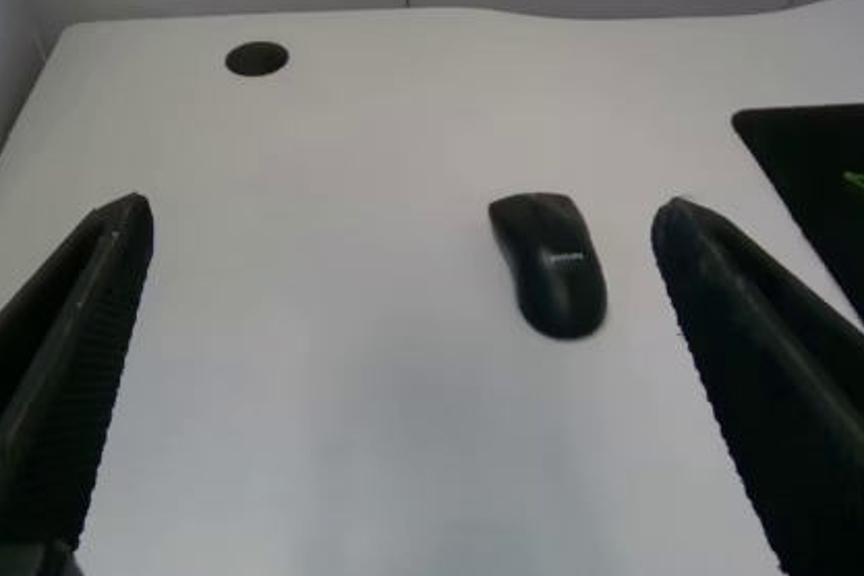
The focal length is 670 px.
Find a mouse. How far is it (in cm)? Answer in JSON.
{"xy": [537, 222], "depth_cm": 42.4}
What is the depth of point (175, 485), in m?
0.347
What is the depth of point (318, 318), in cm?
41.9
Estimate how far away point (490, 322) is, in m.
0.414
